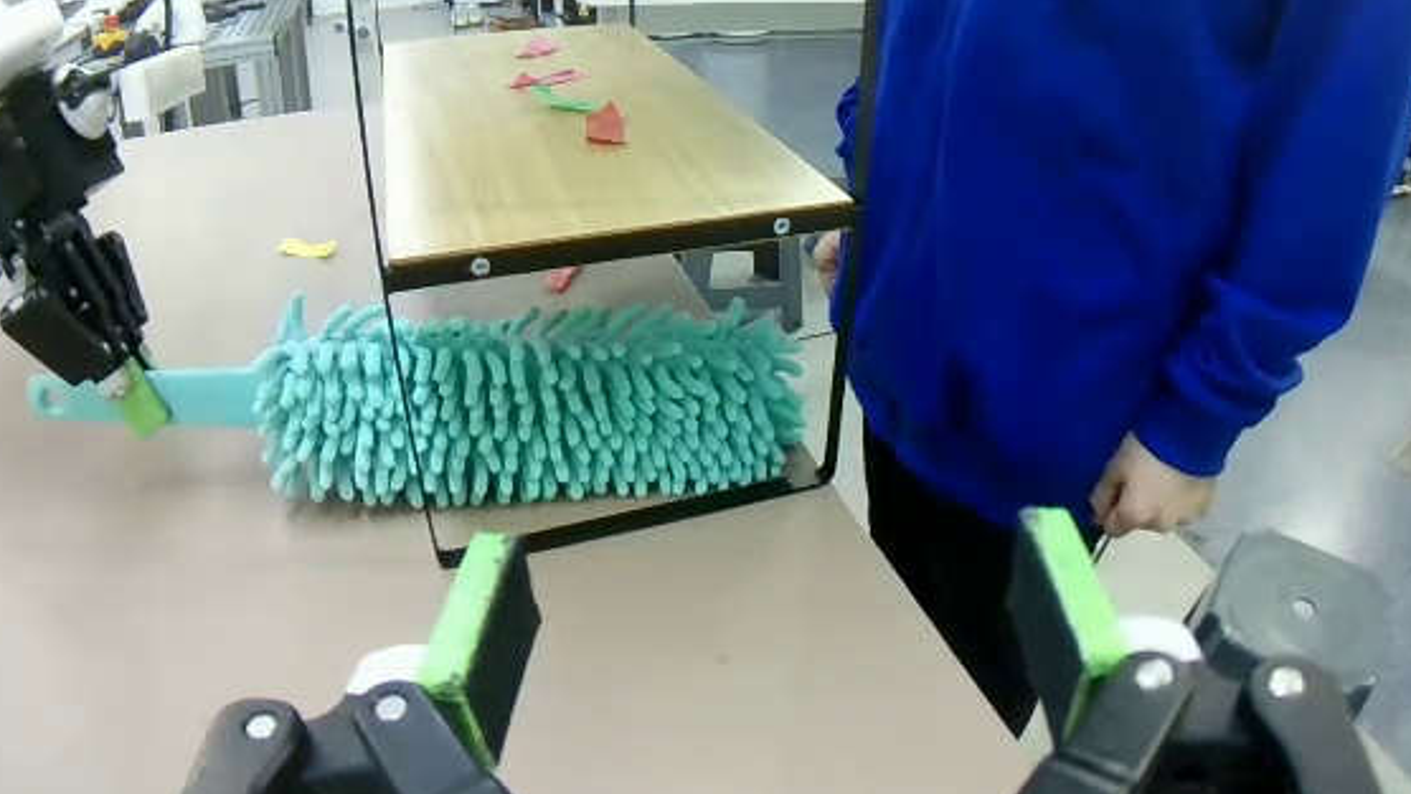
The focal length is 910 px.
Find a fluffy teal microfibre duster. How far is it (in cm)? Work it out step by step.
Location: (531, 404)
Edges: (528, 504), (529, 311)
Size in the image = sqrt((529 - 528)^2 + (504 - 311)^2) = 193 px
Physical size: about 10.0 cm
Depth = focal length * physical size / size in the image = 910 * 10.0 / 193 = 47.2 cm
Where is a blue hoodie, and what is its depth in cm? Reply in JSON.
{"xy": [1140, 29], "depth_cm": 37.8}
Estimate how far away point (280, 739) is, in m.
0.083
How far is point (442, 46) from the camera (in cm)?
65.9
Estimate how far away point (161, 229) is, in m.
0.727
